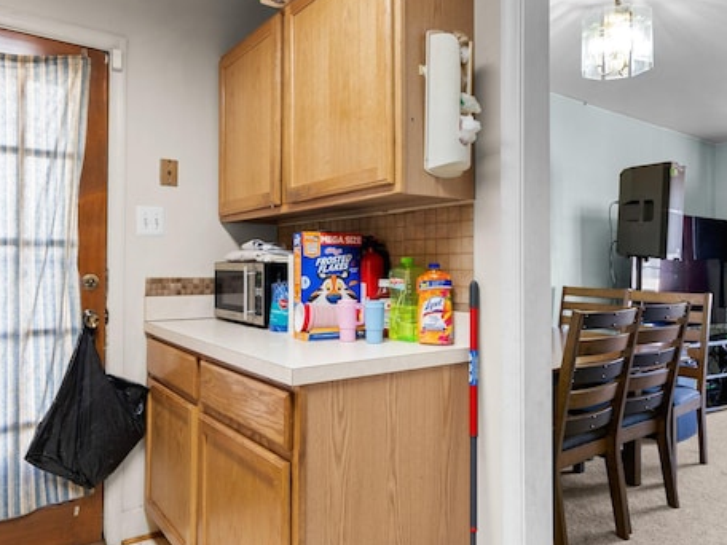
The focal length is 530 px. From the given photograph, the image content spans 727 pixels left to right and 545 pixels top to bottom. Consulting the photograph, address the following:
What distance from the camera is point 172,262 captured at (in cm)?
226

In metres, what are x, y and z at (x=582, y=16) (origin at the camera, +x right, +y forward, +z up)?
(1.18, 3.02, 1.38)

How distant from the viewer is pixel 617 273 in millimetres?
4877

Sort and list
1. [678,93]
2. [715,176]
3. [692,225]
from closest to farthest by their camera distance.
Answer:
1. [678,93]
2. [692,225]
3. [715,176]

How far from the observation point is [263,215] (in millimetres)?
2135

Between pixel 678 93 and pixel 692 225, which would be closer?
pixel 678 93

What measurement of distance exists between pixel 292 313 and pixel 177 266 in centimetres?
76

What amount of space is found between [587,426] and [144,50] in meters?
2.35

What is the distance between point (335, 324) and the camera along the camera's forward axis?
69.6 inches

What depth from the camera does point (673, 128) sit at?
547cm

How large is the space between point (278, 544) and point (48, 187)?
5.09ft

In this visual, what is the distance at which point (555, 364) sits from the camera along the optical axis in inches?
84.1

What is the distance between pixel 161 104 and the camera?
2.24 meters

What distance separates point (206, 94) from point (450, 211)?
1319 millimetres

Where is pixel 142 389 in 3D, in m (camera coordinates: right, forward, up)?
(-0.90, 2.09, -0.48)

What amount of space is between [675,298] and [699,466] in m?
0.98

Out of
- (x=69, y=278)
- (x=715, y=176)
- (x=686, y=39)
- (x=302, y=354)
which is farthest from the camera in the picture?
(x=715, y=176)

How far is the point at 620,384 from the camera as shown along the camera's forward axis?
222 cm

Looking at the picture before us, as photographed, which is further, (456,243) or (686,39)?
(686,39)

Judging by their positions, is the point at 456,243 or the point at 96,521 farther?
the point at 96,521

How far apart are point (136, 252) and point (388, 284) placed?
1103 mm

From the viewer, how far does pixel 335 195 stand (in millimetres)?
1696

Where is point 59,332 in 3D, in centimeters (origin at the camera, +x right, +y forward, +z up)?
(-116, 196, -23)
